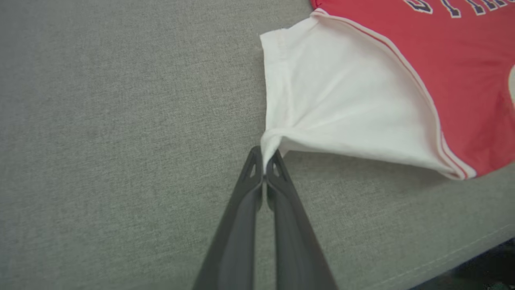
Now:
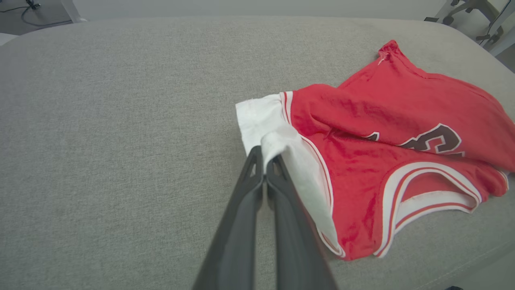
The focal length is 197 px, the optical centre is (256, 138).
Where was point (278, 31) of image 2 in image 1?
out of view
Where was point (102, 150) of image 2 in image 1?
[134, 62]
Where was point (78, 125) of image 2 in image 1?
[98, 37]
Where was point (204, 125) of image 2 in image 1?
[255, 27]
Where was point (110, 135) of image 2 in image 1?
[140, 44]
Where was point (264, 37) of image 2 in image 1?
out of view
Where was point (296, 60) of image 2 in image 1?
out of view
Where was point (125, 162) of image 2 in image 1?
[164, 72]
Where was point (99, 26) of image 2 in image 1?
out of view
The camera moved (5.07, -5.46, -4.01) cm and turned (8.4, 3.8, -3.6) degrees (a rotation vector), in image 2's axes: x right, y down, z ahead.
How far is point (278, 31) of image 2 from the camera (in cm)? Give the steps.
In image 1: out of view, so can't triangulate
Depth ≈ 33.9 cm
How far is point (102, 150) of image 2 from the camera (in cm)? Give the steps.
In image 1: (134, 62)
Lens distortion: small
Without the rotation = (134, 62) rotated by (-8.4, -3.8, 3.6) degrees = (126, 83)
Disparity in y = 83 - 150 = -67 px
Pixels from centre = 83 - 138 = -55 px
Depth = (focal length × move down - pixels from centre × move ahead) / disparity = (197 × (-5.46) - (-55) × (-4.01)) / (-67) = (-1075.62 - 220.55) / (-67) = -1296.17 / (-67) = 19.3 cm
